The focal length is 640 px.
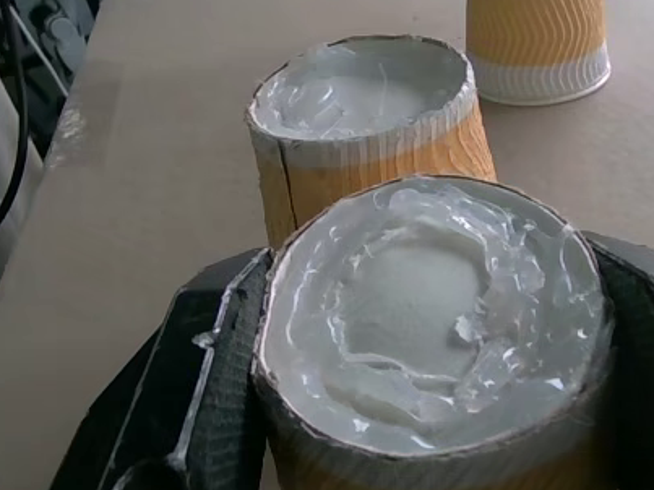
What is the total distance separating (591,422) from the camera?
7.2 centimetres

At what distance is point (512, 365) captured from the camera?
7.6 cm

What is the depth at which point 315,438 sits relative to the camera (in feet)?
0.243

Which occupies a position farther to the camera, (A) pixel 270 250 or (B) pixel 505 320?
(A) pixel 270 250

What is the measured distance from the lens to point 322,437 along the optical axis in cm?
7.4

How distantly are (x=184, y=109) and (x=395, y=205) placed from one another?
28.2 cm

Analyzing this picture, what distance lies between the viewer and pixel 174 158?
317 millimetres

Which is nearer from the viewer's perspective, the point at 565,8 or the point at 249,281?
the point at 249,281

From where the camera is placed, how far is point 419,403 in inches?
2.95

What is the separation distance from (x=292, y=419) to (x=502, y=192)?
49 millimetres

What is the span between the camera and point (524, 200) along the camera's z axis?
0.321 feet

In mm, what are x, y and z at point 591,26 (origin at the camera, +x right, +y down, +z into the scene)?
(117, -96, 270)

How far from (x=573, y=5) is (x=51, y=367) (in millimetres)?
246

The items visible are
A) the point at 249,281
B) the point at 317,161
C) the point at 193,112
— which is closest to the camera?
the point at 249,281

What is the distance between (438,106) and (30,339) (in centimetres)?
17.2

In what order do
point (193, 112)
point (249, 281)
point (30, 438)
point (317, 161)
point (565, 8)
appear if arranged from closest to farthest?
point (249, 281) < point (317, 161) < point (30, 438) < point (565, 8) < point (193, 112)

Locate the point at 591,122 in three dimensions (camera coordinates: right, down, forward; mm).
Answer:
(113, -52, 265)

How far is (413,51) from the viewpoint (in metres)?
0.155

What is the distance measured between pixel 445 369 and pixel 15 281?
228 millimetres

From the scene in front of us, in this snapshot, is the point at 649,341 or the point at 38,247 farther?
the point at 38,247

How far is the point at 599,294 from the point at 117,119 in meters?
0.336

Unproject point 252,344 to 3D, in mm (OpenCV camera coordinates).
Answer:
(-10, 13, 89)

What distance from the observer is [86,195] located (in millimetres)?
304
